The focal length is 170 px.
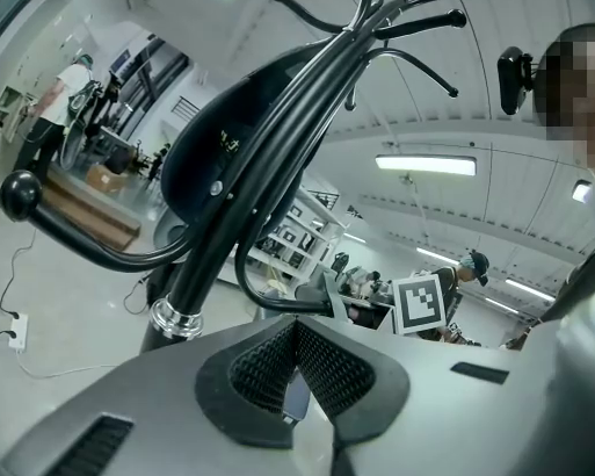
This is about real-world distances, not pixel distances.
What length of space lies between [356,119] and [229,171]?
2.506m

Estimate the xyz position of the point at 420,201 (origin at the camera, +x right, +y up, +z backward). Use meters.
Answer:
(2.121, 0.606, -2.620)

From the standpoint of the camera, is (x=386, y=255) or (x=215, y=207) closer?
(x=215, y=207)

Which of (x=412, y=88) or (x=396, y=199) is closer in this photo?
(x=412, y=88)

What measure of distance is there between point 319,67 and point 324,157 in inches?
134.98

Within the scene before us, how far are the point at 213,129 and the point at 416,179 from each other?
302.0 cm

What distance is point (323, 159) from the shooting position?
3.301m

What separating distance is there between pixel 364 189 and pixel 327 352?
3.909 metres

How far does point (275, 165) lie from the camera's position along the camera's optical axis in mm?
144

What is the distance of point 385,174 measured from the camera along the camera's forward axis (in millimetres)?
2633

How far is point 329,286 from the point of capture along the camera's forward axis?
22.4 cm

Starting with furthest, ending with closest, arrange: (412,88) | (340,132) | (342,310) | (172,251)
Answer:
(340,132), (412,88), (342,310), (172,251)

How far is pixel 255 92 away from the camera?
142 mm

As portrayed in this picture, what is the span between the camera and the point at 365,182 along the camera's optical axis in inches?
127.79

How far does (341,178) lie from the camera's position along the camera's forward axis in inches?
143.15

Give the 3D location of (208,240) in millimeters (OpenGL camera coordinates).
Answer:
(-75, -3, -137)

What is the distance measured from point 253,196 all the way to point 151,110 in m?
7.494

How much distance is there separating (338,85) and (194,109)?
8249 millimetres

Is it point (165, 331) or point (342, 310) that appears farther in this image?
point (342, 310)

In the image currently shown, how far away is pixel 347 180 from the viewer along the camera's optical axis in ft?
11.741

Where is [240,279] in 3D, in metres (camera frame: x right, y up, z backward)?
(-0.053, -0.039, -0.157)

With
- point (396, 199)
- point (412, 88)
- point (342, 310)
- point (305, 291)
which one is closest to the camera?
point (342, 310)

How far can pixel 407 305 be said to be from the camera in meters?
0.185
